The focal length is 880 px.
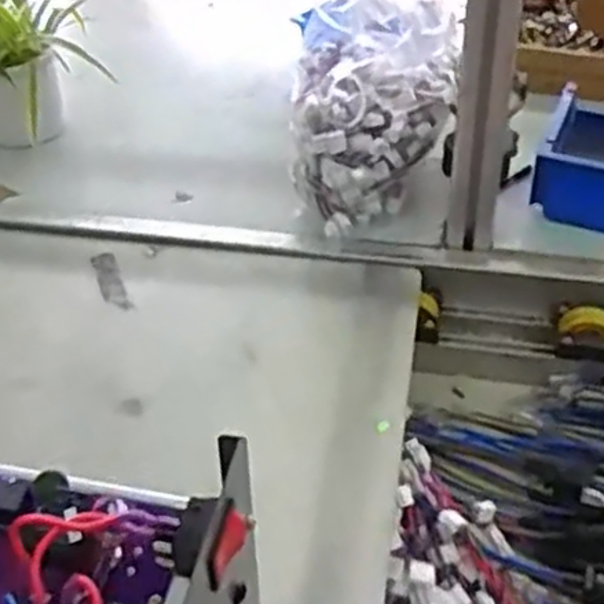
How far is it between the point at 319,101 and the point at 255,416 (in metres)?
0.277

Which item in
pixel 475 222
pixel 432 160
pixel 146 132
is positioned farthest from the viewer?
pixel 146 132

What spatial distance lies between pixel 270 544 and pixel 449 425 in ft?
0.657

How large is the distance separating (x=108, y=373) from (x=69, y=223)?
18.7 centimetres

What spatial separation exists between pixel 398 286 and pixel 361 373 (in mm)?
101

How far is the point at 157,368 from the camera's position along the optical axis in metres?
0.720

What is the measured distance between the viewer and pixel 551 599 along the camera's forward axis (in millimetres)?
627

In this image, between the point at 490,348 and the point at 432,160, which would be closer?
the point at 490,348

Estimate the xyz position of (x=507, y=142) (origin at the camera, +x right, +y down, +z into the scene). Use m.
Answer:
(0.172, -0.134, 0.730)

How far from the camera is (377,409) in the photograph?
2.240ft

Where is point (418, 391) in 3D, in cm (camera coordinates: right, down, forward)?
(10.2, 7.6, 79.2)

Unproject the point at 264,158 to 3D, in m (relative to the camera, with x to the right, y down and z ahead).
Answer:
(-0.038, -0.145, 0.881)

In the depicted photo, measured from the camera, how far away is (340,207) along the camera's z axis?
0.801 metres

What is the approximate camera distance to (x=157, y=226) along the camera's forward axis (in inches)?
32.78

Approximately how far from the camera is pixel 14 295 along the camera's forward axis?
2.585 feet

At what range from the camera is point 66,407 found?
704 mm

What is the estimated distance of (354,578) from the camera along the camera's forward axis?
23.69 inches

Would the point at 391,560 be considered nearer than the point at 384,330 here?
Yes

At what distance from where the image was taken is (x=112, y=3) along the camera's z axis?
3.976ft

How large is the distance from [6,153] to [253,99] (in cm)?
27.4

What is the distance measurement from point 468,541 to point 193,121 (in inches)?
20.55

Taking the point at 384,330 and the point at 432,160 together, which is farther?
the point at 432,160

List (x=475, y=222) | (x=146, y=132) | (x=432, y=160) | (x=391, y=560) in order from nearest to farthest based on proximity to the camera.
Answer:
(x=391, y=560), (x=475, y=222), (x=432, y=160), (x=146, y=132)
